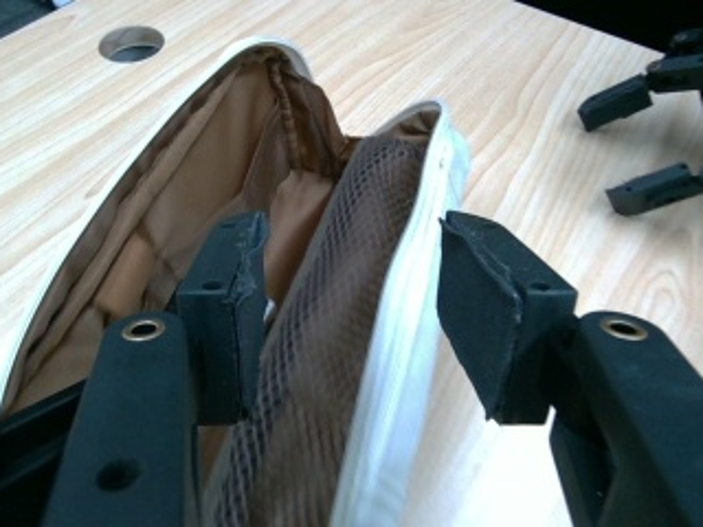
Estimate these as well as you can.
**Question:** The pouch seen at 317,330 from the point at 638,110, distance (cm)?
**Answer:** 27.7

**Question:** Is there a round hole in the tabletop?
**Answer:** Yes, there is a round hole in the tabletop.

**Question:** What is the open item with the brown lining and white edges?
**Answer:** A zippered pouch or bag

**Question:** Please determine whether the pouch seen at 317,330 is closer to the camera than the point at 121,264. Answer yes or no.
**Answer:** No.

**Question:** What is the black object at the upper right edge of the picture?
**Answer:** It looks like part of another robot gripper, with two black fingers.

